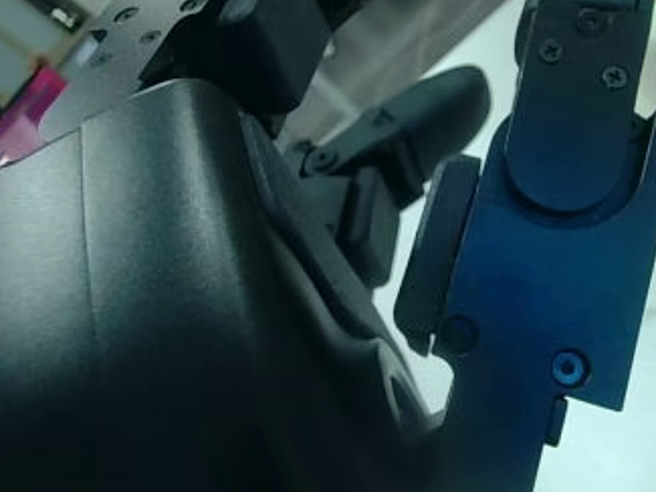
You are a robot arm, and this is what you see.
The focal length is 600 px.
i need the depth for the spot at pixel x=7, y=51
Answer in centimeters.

approx. 360.2 centimeters

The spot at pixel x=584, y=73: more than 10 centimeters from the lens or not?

no

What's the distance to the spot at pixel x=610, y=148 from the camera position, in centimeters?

approx. 5.3 centimeters

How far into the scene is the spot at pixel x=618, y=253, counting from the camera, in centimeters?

approx. 5.3 centimeters

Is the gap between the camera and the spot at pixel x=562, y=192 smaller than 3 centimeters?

no

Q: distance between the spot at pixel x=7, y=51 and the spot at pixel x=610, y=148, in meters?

approx. 4.095 meters

